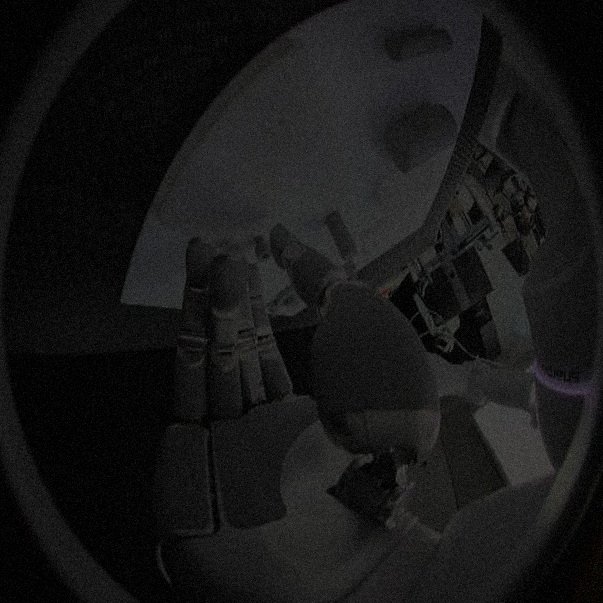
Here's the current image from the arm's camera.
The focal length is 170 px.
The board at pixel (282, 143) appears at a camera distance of 0.078 m.
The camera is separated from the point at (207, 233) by 0.106 m.
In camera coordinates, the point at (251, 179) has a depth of 0.088 m.
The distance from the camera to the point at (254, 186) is 0.093 m.
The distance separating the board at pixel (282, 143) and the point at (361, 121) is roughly 0.061 m.
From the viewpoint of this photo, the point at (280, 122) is 0.066 m away.
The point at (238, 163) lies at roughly 0.076 m from the camera.
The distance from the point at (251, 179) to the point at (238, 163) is 0.013 m.
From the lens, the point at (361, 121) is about 0.086 m away.
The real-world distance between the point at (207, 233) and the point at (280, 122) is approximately 0.076 m.
